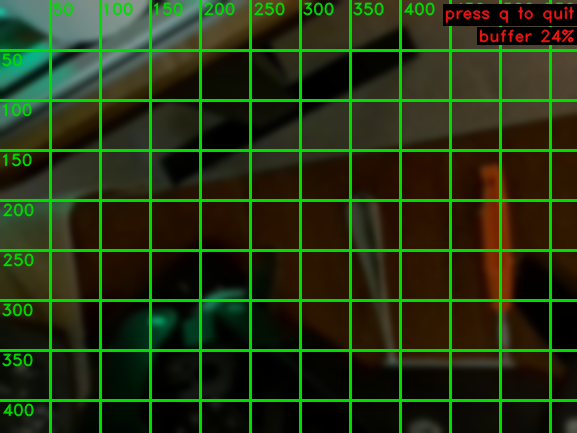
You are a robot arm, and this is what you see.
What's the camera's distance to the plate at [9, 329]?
Approx. 352 mm.

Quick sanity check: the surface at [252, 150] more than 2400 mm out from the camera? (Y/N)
N.

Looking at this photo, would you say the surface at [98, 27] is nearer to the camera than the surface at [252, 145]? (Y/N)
Y.

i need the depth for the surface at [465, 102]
Approx. 1024 mm.

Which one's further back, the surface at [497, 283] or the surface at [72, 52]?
The surface at [72, 52].

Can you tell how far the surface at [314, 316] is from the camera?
Approx. 348 mm.

